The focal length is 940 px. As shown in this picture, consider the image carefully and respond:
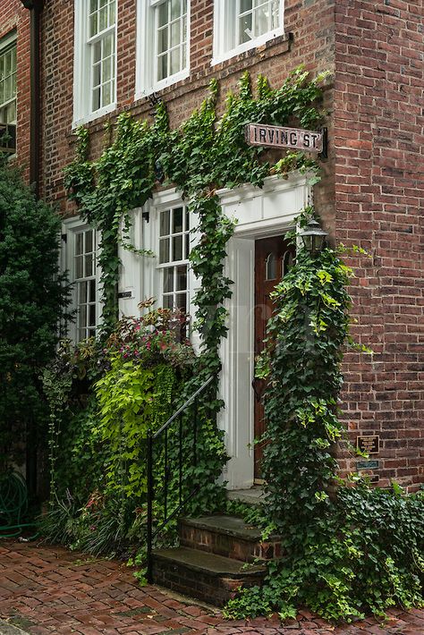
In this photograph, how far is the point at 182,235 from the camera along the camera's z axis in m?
9.97

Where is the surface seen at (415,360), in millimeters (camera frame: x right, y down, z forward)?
(1734, 370, 8008)

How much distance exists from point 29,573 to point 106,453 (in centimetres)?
170

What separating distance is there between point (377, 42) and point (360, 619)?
4.65 metres

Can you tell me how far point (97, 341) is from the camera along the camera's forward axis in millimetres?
11031

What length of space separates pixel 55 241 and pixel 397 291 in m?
5.19

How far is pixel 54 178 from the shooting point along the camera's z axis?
40.8ft

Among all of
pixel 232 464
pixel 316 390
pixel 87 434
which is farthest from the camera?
pixel 87 434

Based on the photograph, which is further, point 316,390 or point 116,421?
point 116,421

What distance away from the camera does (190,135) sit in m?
9.41

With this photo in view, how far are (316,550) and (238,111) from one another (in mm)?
3951

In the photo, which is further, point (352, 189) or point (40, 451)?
point (40, 451)

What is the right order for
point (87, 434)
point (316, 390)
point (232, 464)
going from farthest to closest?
point (87, 434)
point (232, 464)
point (316, 390)

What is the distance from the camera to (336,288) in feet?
24.5

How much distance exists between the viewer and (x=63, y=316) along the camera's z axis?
11.9m

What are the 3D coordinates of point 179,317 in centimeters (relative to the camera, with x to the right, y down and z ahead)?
(-33, 0, 960)

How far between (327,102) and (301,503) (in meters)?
3.24

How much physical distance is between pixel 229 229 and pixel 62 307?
396 centimetres

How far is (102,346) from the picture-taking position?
35.6ft

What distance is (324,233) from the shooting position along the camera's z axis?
7.48 m

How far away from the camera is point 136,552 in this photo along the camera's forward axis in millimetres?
8992

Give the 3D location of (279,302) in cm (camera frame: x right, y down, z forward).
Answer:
(56, -12, 782)

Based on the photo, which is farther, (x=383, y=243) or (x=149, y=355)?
(x=149, y=355)
